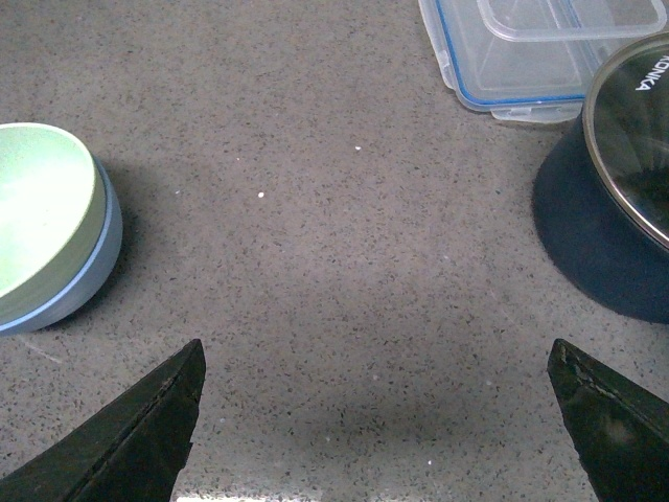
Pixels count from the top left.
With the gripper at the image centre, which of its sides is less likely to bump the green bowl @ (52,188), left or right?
Right.
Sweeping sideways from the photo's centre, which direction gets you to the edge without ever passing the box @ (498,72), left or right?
Left.
